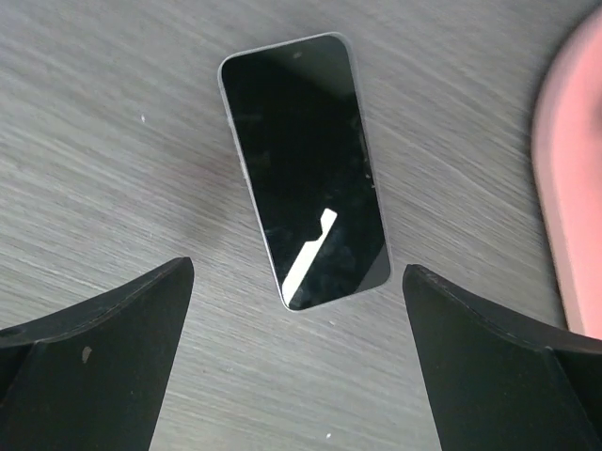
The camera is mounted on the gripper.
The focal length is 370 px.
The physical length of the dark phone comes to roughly 6.2 inches.
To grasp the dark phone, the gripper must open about 2.9 inches.
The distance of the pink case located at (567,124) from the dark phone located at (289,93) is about 6.7 inches.
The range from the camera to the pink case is 8.7 inches.
